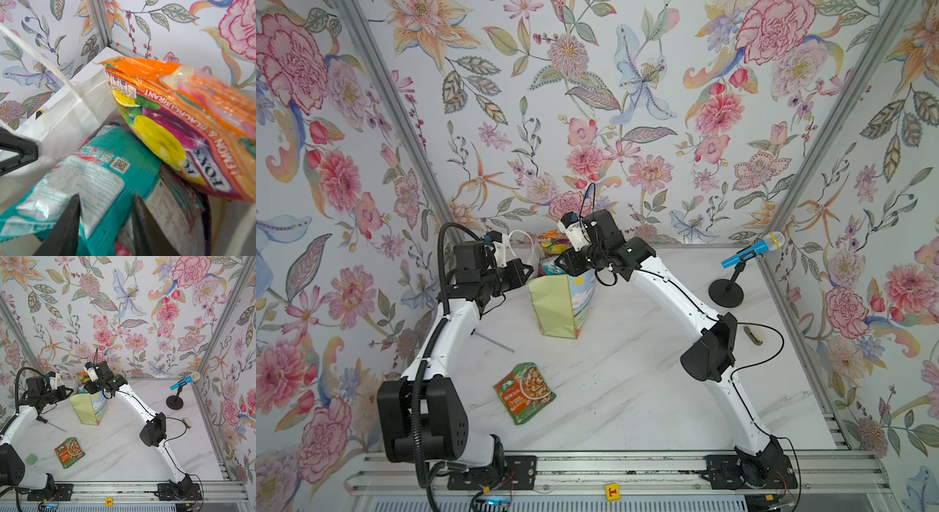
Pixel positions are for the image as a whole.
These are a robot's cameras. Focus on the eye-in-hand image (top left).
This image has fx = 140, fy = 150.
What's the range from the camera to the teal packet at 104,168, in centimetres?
Its depth is about 10.7 centimetres.
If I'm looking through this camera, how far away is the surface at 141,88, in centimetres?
It's 10.2 centimetres away.
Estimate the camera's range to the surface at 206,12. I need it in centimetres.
Its depth is about 30.9 centimetres.
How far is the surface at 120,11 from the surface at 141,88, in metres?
It's about 0.461 metres.
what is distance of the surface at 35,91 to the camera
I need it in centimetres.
Approximately 47.3 centimetres.
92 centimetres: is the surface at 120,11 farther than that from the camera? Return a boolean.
false
